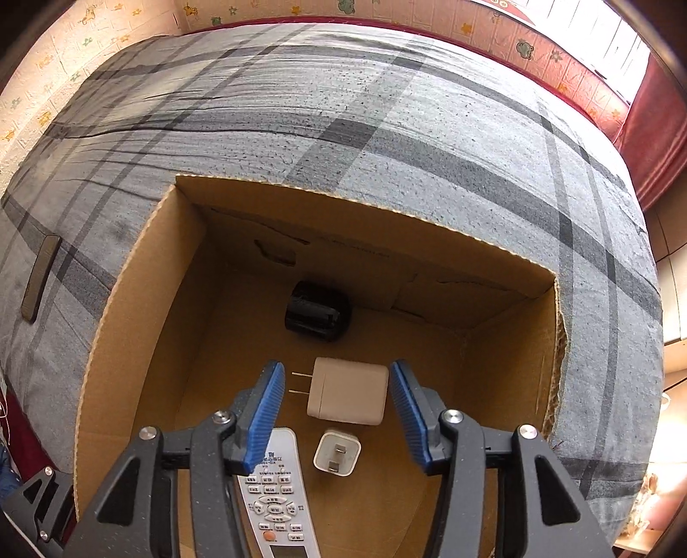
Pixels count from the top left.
Operator: Which of these is longer in real life, the small white charger located at (337, 453) or the black cylinder?
Robot: the black cylinder
Operator: Given the white remote, is the large white charger located at (348, 390) down or up from it in the picture?
Robot: up
Operator: The white remote won't move. To reach it, does the black cylinder go up or down in the image?
Robot: down
Operator: Compared to the black cylinder, which way vertically is the small white charger located at (337, 453) in the image, down or up?
Robot: down
